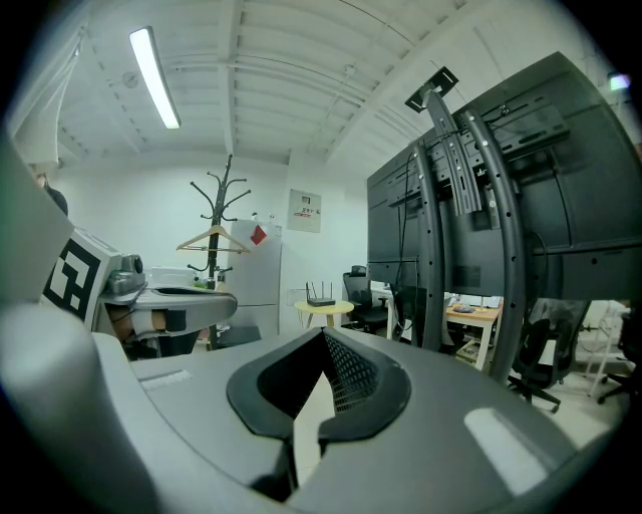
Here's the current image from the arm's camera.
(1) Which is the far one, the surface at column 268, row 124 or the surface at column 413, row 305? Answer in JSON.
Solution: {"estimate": "surface at column 268, row 124"}
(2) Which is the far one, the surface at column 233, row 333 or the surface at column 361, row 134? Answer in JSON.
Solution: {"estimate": "surface at column 361, row 134"}
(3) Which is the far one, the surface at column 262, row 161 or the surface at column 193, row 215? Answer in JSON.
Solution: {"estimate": "surface at column 262, row 161"}
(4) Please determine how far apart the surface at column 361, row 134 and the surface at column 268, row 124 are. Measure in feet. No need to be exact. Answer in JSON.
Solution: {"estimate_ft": 4}
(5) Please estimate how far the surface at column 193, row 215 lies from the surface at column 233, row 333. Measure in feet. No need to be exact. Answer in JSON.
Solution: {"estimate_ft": 5}
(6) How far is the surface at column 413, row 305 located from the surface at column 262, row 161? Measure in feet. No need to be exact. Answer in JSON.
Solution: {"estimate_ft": 9}
